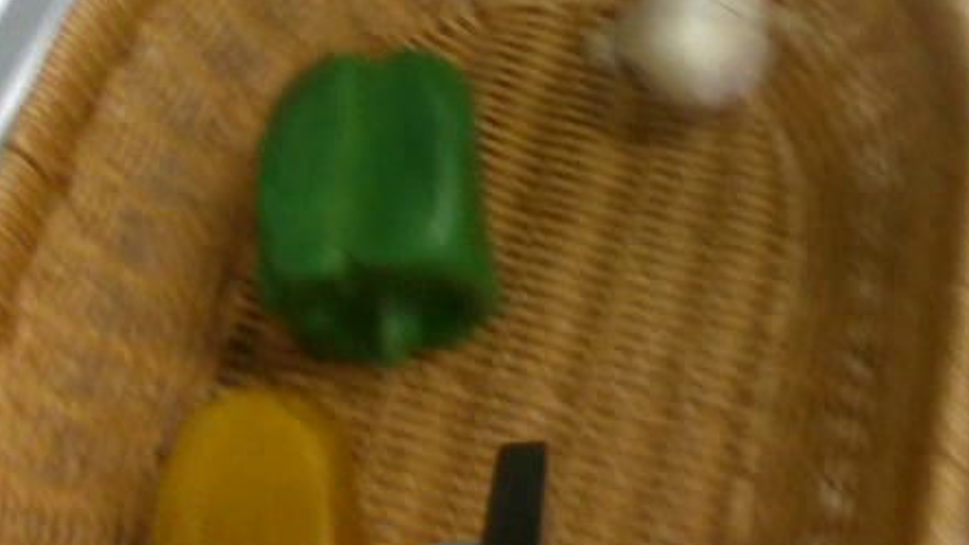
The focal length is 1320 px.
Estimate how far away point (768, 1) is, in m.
0.41
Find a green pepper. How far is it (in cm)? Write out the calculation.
Position in the image: (379, 272)
Edges: (365, 58), (384, 359)
Span in pixels = √((384 - 365)² + (359 - 58)²) = 302 px
Real span ≈ 8.5 cm
Depth = focal length × real span / span in pixels = 1320 × 8.5 / 302 = 37.2 cm
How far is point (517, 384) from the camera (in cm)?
39.3
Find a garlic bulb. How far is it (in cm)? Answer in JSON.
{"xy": [694, 31], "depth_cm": 39.2}
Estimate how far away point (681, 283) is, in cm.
40.4
